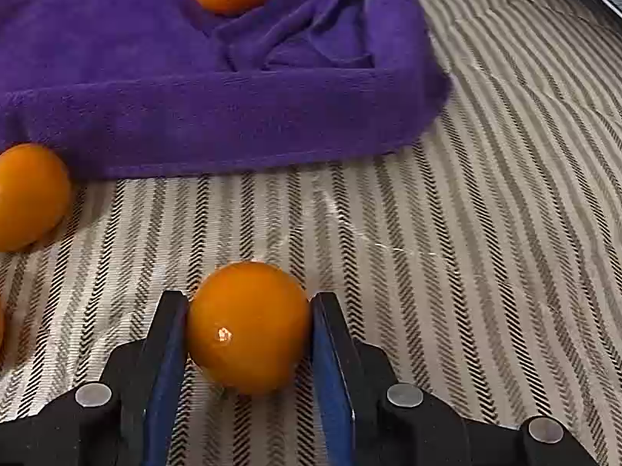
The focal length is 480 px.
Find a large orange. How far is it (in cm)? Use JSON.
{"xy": [249, 319], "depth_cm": 10.2}
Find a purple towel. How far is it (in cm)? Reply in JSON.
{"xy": [100, 62], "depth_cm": 22.1}
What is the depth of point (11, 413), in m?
0.116
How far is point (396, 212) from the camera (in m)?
0.150
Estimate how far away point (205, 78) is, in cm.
14.6
